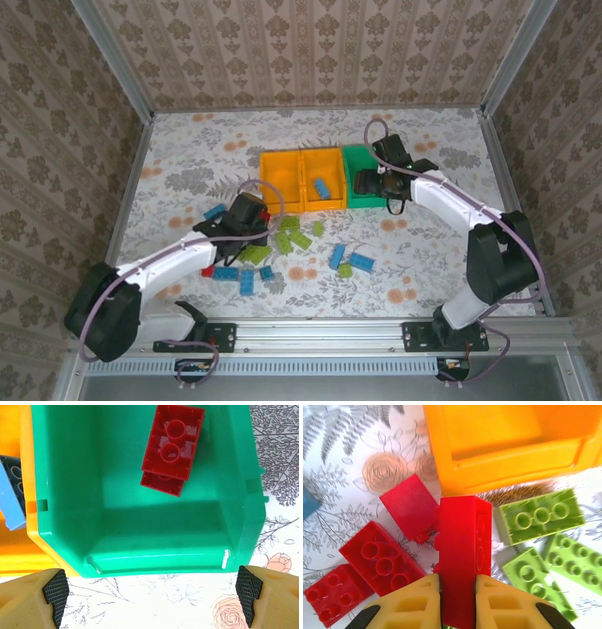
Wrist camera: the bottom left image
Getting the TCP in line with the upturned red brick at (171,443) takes 1.3 cm to the right and 4.1 cm up.
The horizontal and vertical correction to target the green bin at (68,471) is 5.4 cm to the left and 2.4 cm up.
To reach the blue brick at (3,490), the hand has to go left.
